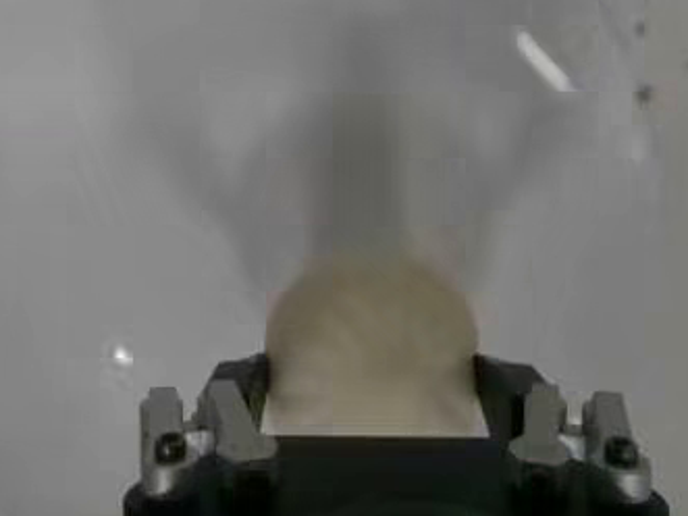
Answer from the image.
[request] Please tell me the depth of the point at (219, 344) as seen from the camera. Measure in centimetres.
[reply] 28.2 centimetres
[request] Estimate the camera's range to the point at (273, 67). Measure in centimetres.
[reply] 27.4 centimetres
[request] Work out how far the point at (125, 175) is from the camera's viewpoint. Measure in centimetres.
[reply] 26.9 centimetres
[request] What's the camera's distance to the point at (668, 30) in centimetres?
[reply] 30.5 centimetres
